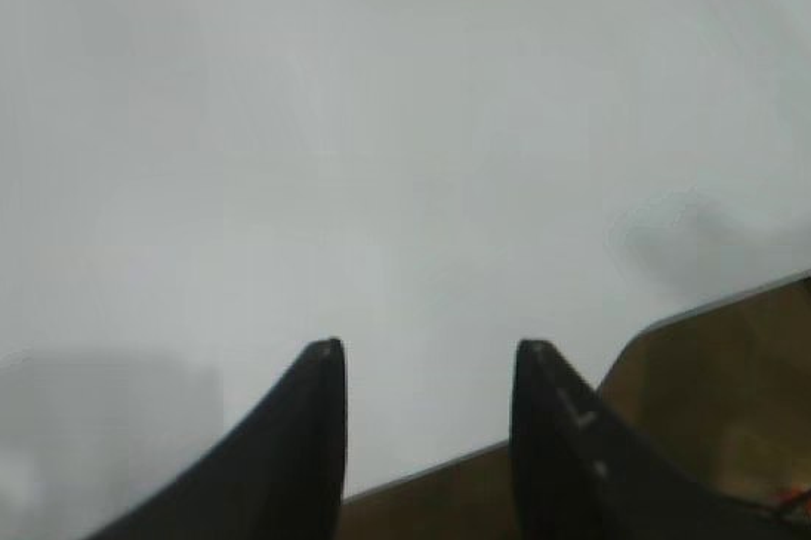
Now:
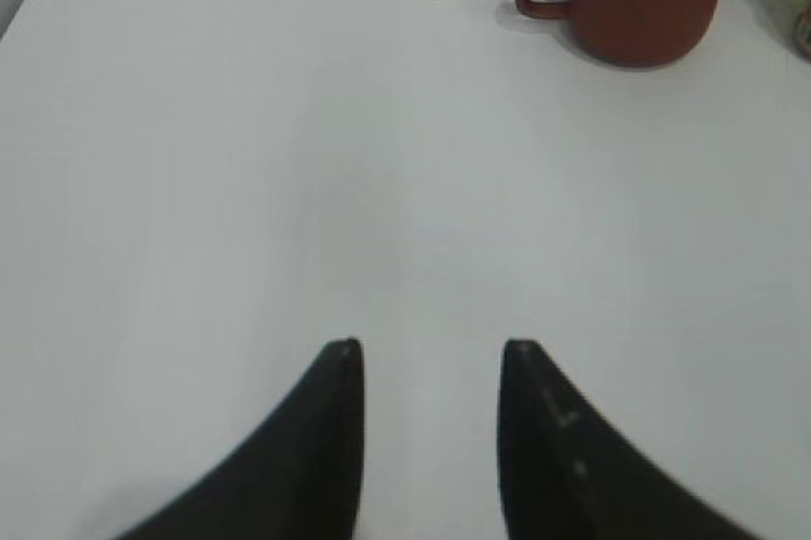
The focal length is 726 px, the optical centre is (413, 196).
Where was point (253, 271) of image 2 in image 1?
[44, 207]
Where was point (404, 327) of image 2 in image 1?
[226, 229]
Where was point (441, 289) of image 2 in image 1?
[256, 179]
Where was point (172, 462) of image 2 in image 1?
[11, 430]
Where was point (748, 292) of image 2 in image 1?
[546, 113]
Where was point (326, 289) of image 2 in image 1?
[132, 208]
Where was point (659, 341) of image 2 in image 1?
[474, 181]
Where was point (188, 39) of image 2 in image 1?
out of view
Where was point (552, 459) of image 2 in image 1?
on the gripper
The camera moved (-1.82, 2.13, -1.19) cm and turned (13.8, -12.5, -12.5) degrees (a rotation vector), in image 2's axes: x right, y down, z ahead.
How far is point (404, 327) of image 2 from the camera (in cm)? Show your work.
Match in image 1: (226, 229)
Lens distortion: small
With the camera's turn undone = (226, 229) rotated by (-13.8, 12.5, 12.5) degrees = (362, 380)
Parallax in y = 380 - 327 = 53 px
Pixels from centre = 380 - 196 = 184 px
Depth = (focal length × move down - pixels from centre × move ahead) / parallax = (726 × 2.13 - 184 × (-1.19)) / 53 = (1546.38 - (-218.96)) / 53 = 1765.34 / 53 = 33.3 cm
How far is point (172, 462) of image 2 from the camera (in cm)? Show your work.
Match in image 1: (11, 430)
Lens distortion: small
With the camera's turn undone = (11, 430) rotated by (-13.8, 12.5, 12.5) degrees = (113, 526)
Parallax in y = 526 - 462 = 64 px
Pixels from centre = 526 - 196 = 330 px
Depth = (focal length × move down - pixels from centre × move ahead) / parallax = (726 × 2.13 - 330 × (-1.19)) / 64 = (1546.38 - (-392.7)) / 64 = 1939.08 / 64 = 30.3 cm
